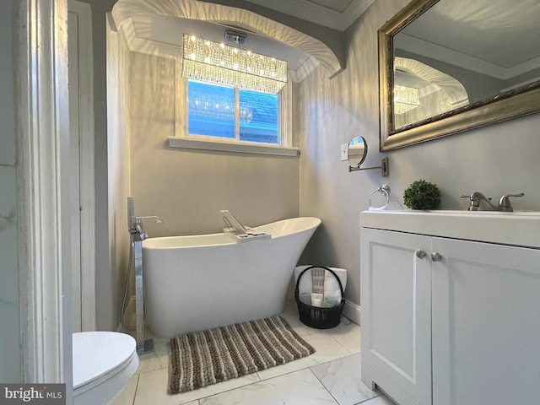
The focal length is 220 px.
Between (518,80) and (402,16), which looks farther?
(402,16)

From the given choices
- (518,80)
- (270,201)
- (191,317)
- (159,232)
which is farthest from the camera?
(270,201)

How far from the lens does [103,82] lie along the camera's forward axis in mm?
1238

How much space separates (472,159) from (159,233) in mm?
2195

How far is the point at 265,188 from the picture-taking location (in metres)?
2.35

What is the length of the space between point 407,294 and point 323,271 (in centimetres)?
84

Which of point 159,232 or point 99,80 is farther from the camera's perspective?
point 159,232

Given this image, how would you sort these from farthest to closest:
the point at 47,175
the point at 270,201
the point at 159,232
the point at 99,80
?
the point at 270,201
the point at 159,232
the point at 99,80
the point at 47,175

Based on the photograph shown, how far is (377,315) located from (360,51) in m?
1.73

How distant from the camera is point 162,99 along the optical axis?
202cm

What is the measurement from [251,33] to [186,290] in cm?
206

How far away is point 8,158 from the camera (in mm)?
280

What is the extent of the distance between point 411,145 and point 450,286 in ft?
2.75

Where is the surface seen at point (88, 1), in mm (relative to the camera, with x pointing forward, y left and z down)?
(1216, 997, -1104)

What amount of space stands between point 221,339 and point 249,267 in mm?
467

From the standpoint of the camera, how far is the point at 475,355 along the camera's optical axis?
0.66 meters

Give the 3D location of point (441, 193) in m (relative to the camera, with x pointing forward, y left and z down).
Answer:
(1.13, -0.88, -0.05)

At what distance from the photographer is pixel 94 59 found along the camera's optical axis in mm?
1230

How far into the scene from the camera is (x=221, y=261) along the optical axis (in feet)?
4.79

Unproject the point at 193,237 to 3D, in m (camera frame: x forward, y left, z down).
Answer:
(1.95, 0.67, 0.31)

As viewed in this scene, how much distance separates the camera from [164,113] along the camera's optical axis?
6.66 feet

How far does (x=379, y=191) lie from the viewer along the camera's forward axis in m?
1.46

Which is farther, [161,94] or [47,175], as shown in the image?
[161,94]
